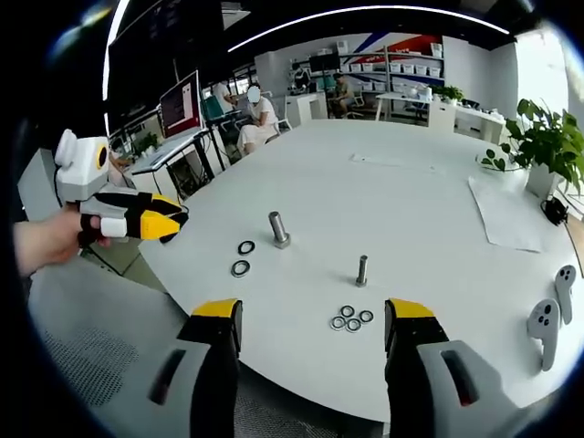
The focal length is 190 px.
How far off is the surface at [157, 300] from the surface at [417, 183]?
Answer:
65 cm.
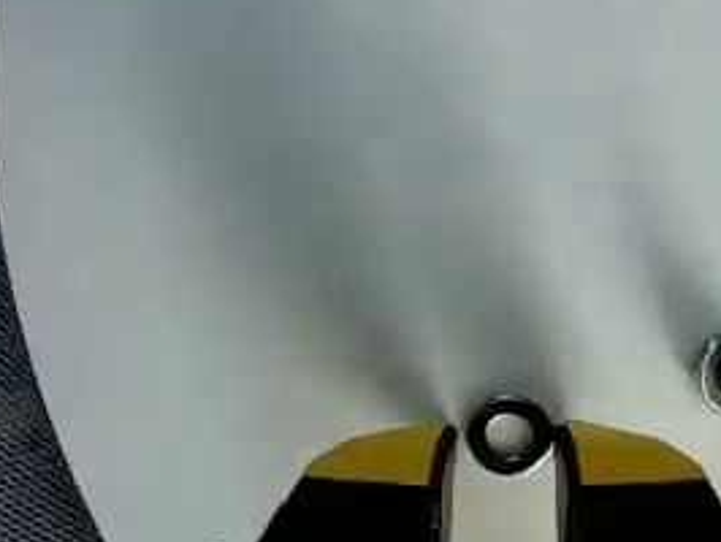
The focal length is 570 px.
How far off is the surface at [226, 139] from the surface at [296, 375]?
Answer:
6 cm.
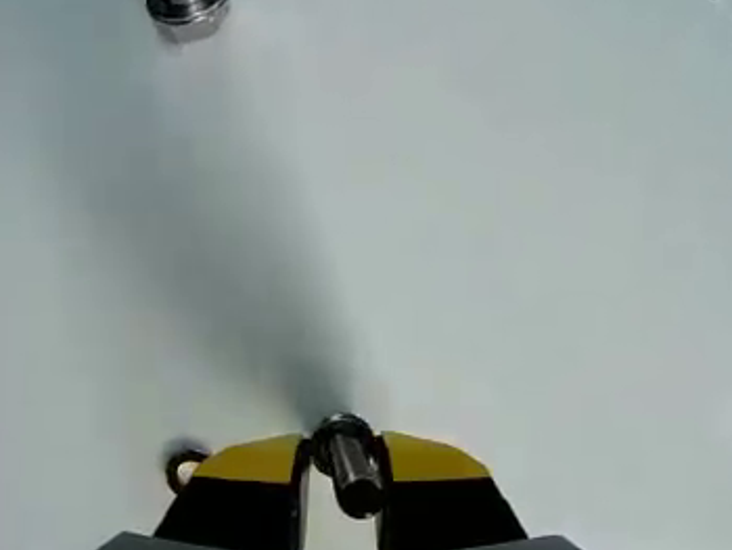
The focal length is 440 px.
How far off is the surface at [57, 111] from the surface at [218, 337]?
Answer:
12 cm.
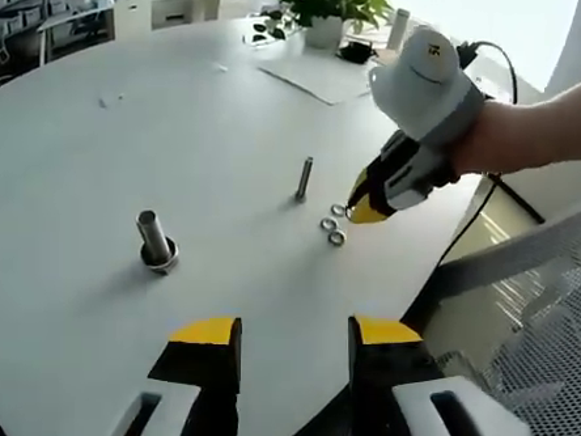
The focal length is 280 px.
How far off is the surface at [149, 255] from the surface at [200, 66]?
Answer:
54 cm.
